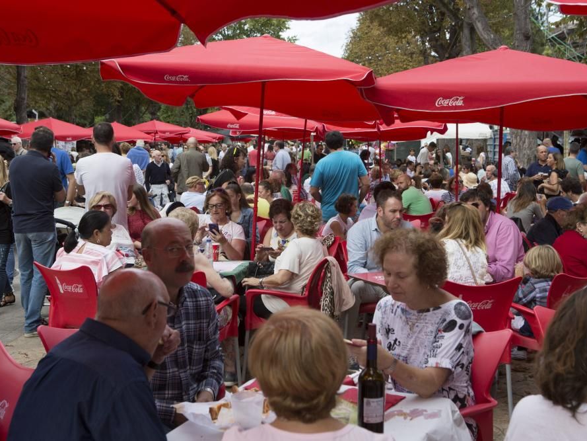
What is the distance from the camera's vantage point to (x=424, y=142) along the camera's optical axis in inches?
1444

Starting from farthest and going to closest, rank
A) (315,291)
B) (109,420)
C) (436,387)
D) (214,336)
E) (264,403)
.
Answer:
(315,291)
(214,336)
(436,387)
(264,403)
(109,420)

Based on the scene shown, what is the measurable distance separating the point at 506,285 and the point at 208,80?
2755mm

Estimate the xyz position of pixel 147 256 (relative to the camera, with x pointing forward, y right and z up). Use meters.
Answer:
(3.55, -0.74, -0.18)

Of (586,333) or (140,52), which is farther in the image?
(140,52)

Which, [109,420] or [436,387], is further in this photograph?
[436,387]

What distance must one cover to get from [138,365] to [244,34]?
61496mm

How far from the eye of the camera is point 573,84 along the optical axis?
5833 millimetres

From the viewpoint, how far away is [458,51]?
31628 mm

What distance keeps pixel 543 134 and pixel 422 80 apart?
1045 inches

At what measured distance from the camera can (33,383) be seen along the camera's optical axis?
217 cm

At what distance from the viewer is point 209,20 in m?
3.00

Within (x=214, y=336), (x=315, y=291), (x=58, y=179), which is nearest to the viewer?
(x=214, y=336)

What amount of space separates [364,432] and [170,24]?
228 cm

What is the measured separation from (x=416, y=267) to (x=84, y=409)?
1626 millimetres

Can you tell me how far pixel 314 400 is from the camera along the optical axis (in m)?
1.85

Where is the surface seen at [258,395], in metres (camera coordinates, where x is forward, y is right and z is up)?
(2.38, -0.12, -0.59)

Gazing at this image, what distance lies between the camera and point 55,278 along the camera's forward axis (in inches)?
200

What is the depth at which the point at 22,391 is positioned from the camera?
220 cm

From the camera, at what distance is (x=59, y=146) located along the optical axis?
31.4 meters

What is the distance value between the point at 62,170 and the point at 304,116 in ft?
14.3

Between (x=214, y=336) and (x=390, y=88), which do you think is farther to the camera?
(x=390, y=88)

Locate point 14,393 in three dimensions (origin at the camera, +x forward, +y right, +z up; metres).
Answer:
(2.61, -1.04, -0.64)
